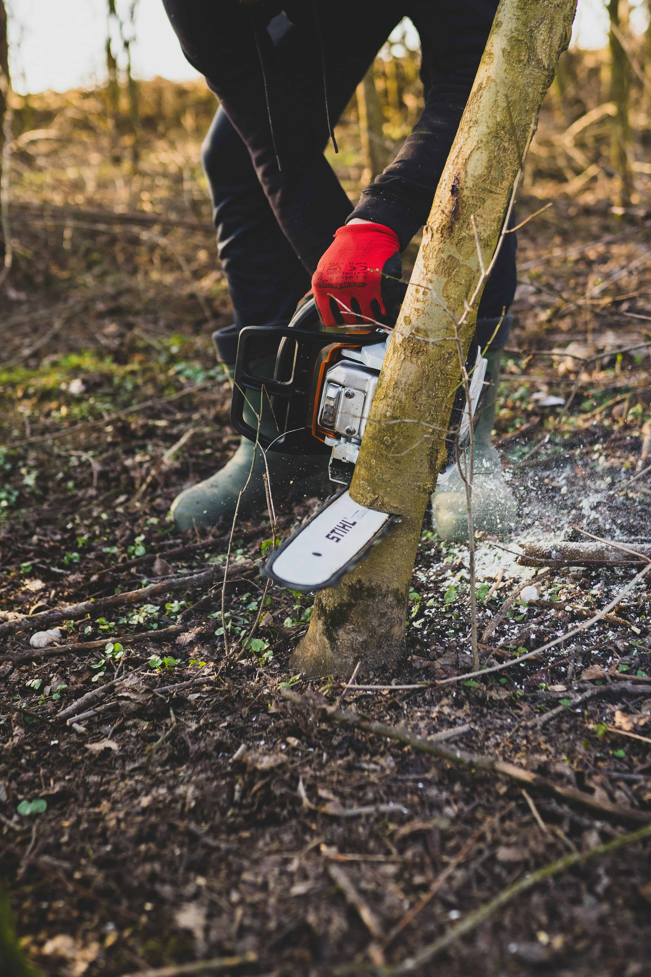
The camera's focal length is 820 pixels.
**Measure the width of the red work glove from the image. Use cm. Format: JSON**
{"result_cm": 10.4}

**Quick one: is the chainsaw body housing under 16 cm wide? Format: JSON**
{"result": false}

**How far from the camera would you say the red work glove is? Use cm. Format: JSON**
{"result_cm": 105.2}

